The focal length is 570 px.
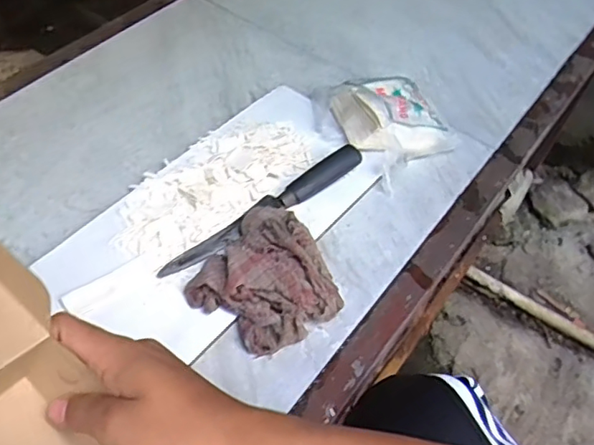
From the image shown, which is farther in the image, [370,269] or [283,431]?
[370,269]

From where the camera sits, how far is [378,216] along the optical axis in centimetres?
61.4

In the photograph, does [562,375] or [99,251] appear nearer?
[99,251]

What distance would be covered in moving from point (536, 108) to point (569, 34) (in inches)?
6.97

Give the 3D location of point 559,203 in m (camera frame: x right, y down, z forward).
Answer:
(0.653, -0.047, 1.439)

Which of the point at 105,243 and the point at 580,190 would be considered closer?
the point at 105,243

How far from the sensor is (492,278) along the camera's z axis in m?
1.360

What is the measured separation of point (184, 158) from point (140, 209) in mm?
85

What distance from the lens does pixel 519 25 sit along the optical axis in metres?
0.851

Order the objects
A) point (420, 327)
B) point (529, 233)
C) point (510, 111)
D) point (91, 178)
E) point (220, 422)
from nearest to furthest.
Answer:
1. point (220, 422)
2. point (91, 178)
3. point (510, 111)
4. point (420, 327)
5. point (529, 233)

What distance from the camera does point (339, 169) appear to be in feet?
2.012

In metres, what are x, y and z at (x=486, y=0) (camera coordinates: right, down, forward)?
(0.279, -0.328, 0.861)

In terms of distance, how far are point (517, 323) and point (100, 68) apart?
104.9 centimetres

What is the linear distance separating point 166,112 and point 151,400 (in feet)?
1.456

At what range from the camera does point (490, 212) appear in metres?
1.201

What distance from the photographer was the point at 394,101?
65.5 cm

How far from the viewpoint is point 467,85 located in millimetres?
758

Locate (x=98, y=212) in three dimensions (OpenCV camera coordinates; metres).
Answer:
(-0.206, -0.010, 0.579)

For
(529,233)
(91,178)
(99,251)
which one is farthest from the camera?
(529,233)

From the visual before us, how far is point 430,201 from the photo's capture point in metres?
0.636

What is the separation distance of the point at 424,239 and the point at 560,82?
1.201 feet

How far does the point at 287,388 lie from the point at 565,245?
1146mm

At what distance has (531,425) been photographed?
44.78 inches
